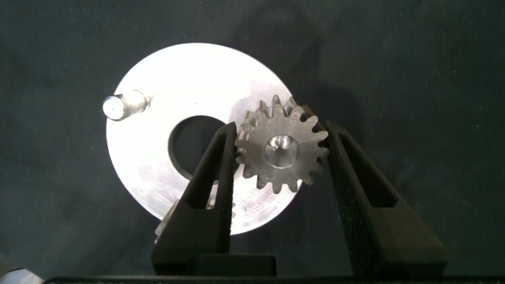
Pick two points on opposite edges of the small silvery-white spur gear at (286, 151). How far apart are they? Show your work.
Actual size ≈ 3.6 cm
Edge pixels: (245, 120), (311, 170)
Size in the image = sqrt((311 - 245)^2 + (170 - 120)^2) = 83 px
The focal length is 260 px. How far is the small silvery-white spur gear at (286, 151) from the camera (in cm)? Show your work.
Distance from the camera = focal length * actual size / size in the image = 260 * 3.6 / 83 = 11.3 cm
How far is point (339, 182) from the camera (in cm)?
9.6
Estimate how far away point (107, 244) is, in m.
0.22
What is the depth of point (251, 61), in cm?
14.4
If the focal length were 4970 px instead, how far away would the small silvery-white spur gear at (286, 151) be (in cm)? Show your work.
Distance from the camera = focal length * actual size / size in the image = 4970 * 3.6 / 83 = 215.6 cm
